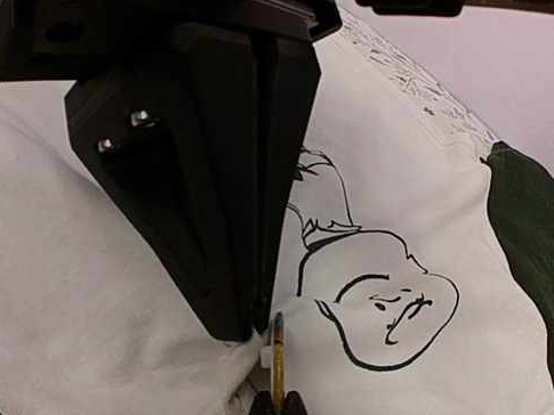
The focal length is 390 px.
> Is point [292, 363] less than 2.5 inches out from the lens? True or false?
false
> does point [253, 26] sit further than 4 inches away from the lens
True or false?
false
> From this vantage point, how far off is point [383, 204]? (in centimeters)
Roughly 24.9 centimeters from the viewpoint.
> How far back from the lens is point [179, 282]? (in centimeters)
Depth: 10.8 centimeters.
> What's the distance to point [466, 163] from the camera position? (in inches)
I'd estimate 14.1 inches.
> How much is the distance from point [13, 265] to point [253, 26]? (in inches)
The distance is about 4.9 inches.
